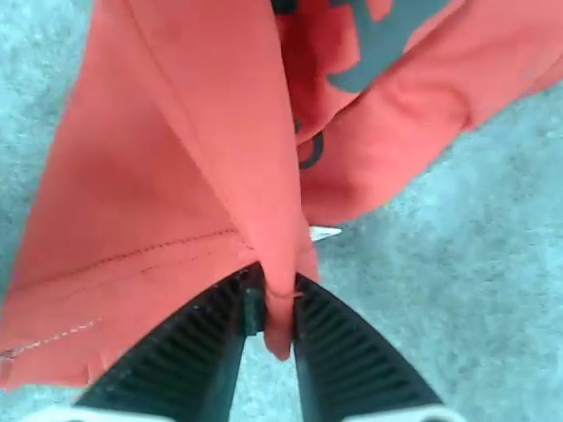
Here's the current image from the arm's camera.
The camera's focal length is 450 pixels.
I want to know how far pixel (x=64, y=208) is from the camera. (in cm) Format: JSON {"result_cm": 17.3}
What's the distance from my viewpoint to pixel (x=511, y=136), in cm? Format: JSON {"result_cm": 17.3}
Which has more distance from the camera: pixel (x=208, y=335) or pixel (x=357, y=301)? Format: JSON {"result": "pixel (x=357, y=301)"}
